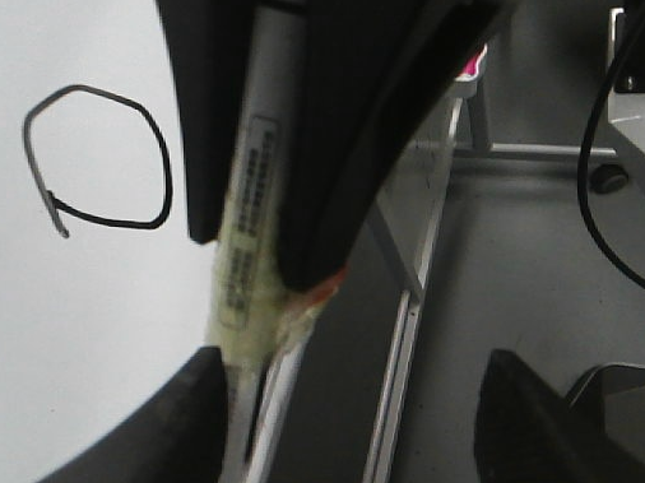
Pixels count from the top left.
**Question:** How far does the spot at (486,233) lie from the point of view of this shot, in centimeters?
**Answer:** 115 centimeters.

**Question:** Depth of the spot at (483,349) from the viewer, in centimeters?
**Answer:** 106 centimeters.

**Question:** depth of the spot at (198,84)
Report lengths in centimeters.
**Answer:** 10 centimeters.

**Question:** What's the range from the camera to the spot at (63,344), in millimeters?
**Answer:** 262 millimeters.

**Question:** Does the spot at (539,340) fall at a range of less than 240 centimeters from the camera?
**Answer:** Yes.

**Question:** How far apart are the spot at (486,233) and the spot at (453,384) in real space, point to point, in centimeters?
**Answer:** 28 centimeters.

